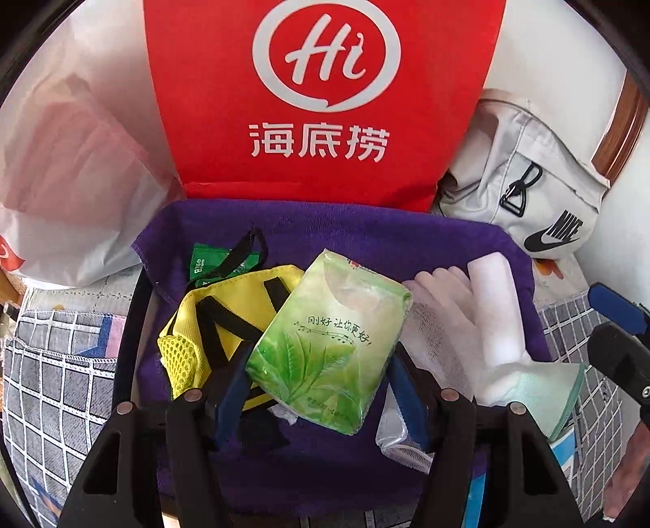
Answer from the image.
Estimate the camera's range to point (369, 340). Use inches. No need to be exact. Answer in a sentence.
The camera's distance to point (369, 340) comes out to 4 inches.
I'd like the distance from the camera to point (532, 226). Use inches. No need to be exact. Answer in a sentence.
The camera is separated from point (532, 226) by 8 inches.
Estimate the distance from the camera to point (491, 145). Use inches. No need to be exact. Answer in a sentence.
The distance between the lens and point (491, 145) is 7 inches.
